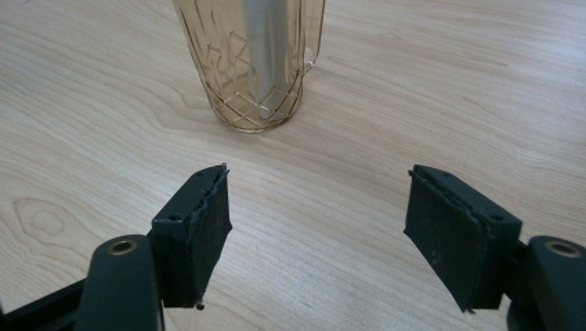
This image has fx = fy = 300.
Please tell me the depth of point <419, 302> as seen from the camera.
approx. 15.3 centimeters
Find the depth of the faceted cup at <250, 62>.
approx. 17.4 centimeters
Which one is closer up, point <174, 65> or point <264, 301>?
point <264, 301>
What's the depth of point <438, 149> in this frame?
approx. 20.6 centimeters
closest to cam between point <386, 29> and point <336, 225>?
point <336, 225>
Estimate depth: point <418, 36>.
approx. 28.2 centimeters
